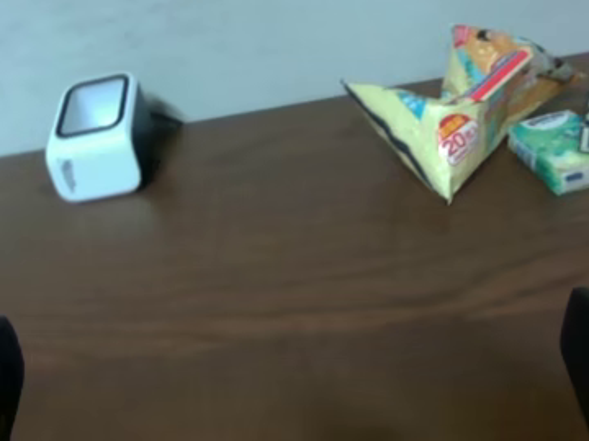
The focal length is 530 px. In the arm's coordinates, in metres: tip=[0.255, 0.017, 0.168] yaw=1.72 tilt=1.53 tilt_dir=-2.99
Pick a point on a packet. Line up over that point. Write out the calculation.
Packet: at (442, 133)
Spot straight below the gripper: below the picture
Gap right in the picture ≈ 0.104 m
Gap up in the picture ≈ 0.301 m
Picture right, in the arm's axes = (cos(yaw), sin(yaw)) = (cos(1.72), sin(1.72)) = (-0.149, 0.989)
Picture up, in the arm's axes = (-sin(yaw), cos(yaw)) = (-0.989, -0.149)
Move = gap right × picture right + gap up × picture up = 0.104 × (-0.149, 0.989) + 0.301 × (-0.989, -0.149) = (-0.313, 0.058) m
Goal = tip + move = (0.255, 0.017) + (-0.313, 0.058) = (-0.058, 0.075) m
Distance to move = √((-0.313)² + 0.058²) = 0.318 m
Lined up to begin with (within 0.02 m)? 0.318 ≥ 0.02, so no
